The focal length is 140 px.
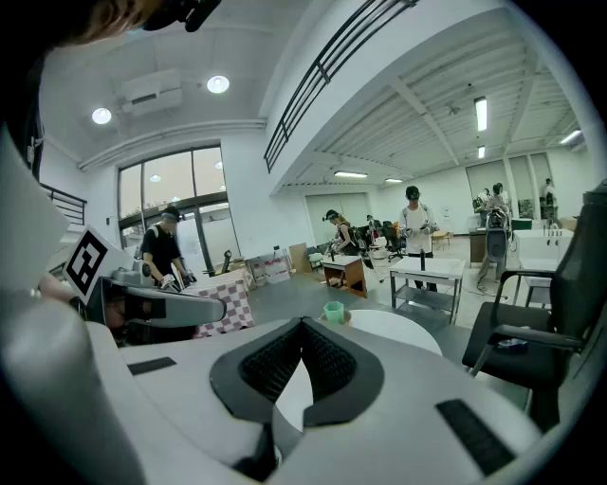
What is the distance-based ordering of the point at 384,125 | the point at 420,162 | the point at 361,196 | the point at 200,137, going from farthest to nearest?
the point at 361,196 → the point at 420,162 → the point at 200,137 → the point at 384,125

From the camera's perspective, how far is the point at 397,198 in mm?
4987

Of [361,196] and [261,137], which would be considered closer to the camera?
[261,137]

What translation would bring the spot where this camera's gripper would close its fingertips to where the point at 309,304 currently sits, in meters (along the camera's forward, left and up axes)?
(2.015, -0.099, -0.830)

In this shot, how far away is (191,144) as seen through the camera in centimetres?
298.5

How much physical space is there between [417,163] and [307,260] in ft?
16.032

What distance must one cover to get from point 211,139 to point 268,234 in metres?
3.389

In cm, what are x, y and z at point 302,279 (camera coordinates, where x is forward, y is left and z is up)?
(329.1, 3.8, -76.0)

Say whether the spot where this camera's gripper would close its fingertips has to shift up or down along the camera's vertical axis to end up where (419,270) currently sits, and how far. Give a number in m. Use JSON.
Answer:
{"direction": "down", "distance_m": 0.164}

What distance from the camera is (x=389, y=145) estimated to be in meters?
2.567

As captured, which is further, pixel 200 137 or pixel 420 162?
pixel 420 162

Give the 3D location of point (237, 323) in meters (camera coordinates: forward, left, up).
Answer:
(1.204, 0.631, -0.727)

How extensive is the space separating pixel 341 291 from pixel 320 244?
8.930 ft

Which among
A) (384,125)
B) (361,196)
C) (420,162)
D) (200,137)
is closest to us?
(384,125)

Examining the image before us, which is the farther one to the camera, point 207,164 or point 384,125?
point 207,164

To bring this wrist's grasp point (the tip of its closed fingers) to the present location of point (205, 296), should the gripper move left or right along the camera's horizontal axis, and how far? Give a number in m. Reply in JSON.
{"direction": "left", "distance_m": 0.874}

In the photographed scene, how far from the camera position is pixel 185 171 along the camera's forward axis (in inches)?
121.30

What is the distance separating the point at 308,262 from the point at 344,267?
2.566 meters

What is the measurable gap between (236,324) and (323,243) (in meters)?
4.070

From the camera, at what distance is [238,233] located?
3727mm

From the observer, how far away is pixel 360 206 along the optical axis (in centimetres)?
570.1

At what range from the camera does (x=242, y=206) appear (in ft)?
12.285

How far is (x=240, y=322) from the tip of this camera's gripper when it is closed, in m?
1.420

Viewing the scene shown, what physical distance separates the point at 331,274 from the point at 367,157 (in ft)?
10.226

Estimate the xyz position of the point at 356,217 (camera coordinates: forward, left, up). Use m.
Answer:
(5.572, -2.134, 1.225)

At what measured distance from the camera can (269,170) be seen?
3.717 meters

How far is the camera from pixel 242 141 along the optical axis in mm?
3596
